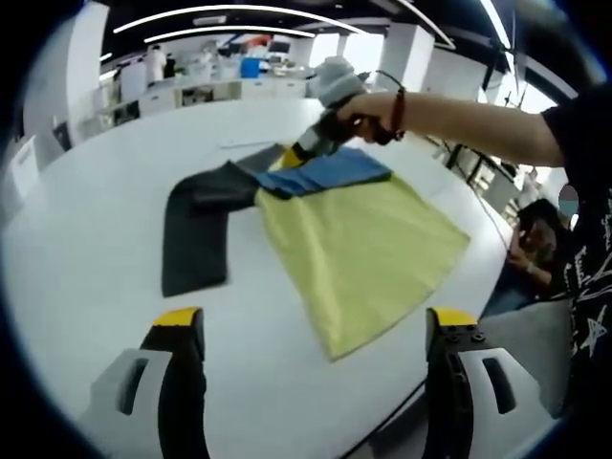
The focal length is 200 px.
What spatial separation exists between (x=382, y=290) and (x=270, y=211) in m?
0.188

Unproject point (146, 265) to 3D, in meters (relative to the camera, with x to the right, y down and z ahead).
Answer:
(-0.209, 0.050, 0.188)

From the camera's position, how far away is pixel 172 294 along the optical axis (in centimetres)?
17.5

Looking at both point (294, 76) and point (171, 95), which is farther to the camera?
point (294, 76)

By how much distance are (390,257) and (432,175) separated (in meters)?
0.421

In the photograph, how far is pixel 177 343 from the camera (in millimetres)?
61

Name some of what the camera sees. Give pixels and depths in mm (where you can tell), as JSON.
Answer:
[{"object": "dark grey sleeve", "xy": [196, 225], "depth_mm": 250}, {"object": "white table", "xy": [87, 250]}, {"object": "seated person", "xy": [535, 252]}]

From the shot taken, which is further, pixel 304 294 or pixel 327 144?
pixel 327 144

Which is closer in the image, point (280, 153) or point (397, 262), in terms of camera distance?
point (397, 262)

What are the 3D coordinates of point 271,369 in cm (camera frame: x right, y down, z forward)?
(-3.9, 13.1, 14.8)

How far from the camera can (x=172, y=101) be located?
1.414m

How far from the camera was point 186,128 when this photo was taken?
497 mm

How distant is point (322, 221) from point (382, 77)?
4.751 metres

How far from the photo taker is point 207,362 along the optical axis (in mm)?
137

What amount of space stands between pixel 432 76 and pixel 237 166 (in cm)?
523.7

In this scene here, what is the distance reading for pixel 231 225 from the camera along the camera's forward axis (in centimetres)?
26.3

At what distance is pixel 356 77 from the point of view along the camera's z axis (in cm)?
21.7

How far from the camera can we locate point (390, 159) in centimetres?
53.8
